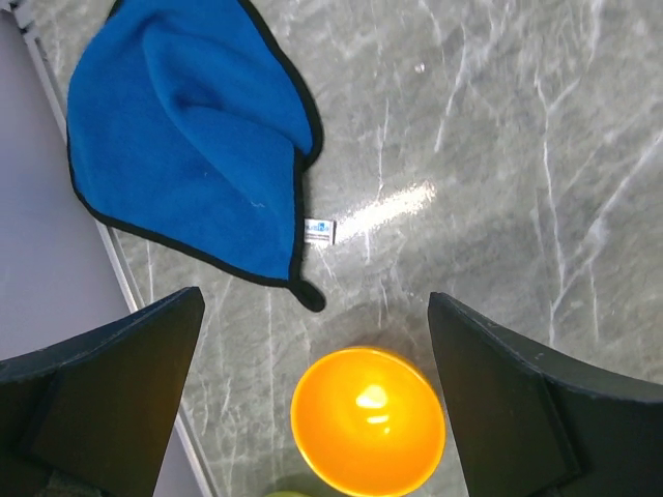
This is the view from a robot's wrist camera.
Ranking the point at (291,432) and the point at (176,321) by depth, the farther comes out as the point at (291,432).
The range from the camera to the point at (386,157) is 32.9 cm.
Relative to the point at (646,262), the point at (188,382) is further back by 10.9 cm.
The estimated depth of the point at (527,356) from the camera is 8.5 cm.
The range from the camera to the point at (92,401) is 8.2 cm.
